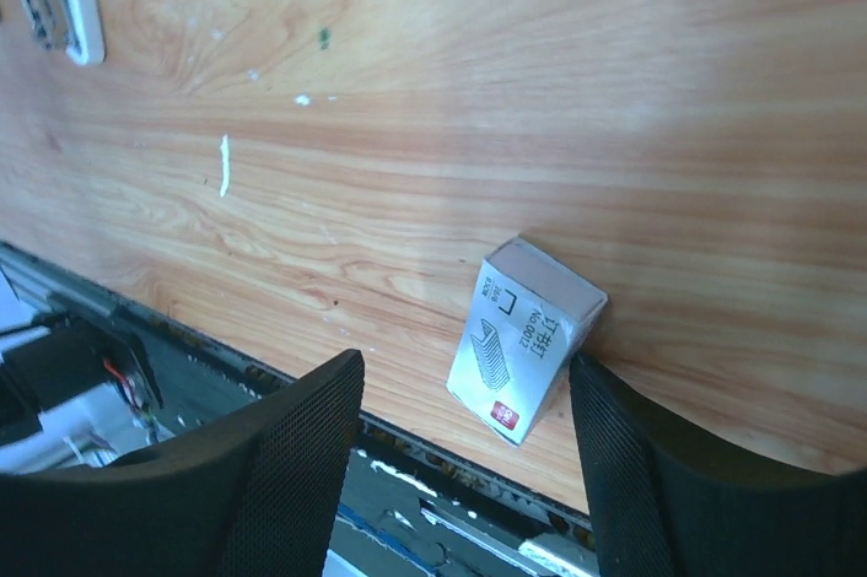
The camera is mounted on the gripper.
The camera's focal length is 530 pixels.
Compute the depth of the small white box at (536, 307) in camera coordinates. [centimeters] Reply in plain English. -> In this image, the depth of the small white box at (536, 307) is roughly 13.2 cm.
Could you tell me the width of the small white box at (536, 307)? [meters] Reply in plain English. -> For the small white box at (536, 307), the width is 0.029 m.
